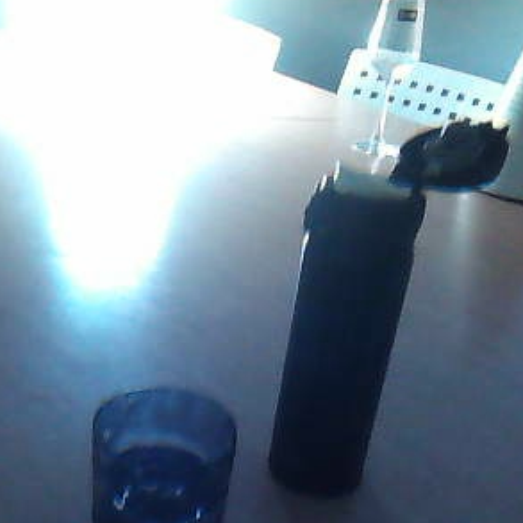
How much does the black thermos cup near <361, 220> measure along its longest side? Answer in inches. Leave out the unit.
8.3
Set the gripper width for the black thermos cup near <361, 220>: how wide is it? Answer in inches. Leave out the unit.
2.4
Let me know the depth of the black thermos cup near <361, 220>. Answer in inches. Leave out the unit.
17.8
